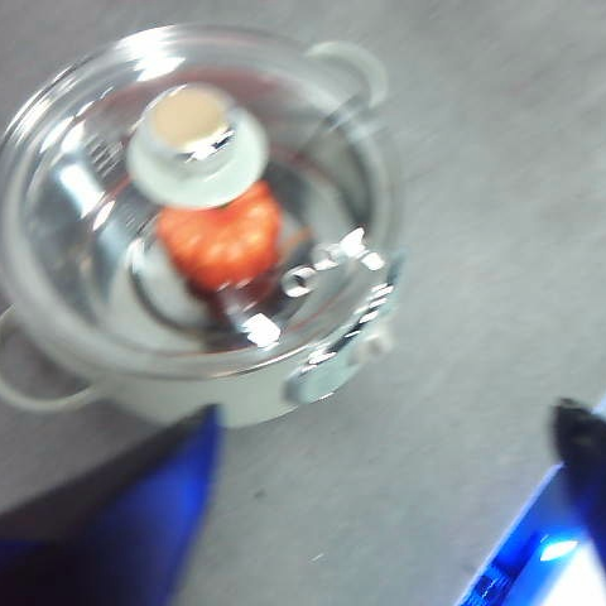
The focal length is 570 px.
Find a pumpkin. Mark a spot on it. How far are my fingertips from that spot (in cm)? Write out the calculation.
Where the fingertips would meet: at (387, 419), depth ≈ 13.3 cm
Pumpkin: at (222, 237), depth ≈ 38.6 cm
Ahead = object depth - fingertip depth = 38.6 - 13.3 = 25.3 cm
Right of the fingertips ≈ -11.1 cm
Down from the fingertips ≈ -7.1 cm
Straight-line distance = sqrt(ahead^2 + right^2 + down^2) = sqrt(25.3^2 + (-11.1)^2 + (-7.1)^2) = 28.5 cm
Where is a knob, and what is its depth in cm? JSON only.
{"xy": [198, 138], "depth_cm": 29.6}
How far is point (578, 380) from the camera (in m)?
0.475
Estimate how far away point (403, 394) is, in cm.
45.4
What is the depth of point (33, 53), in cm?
53.6
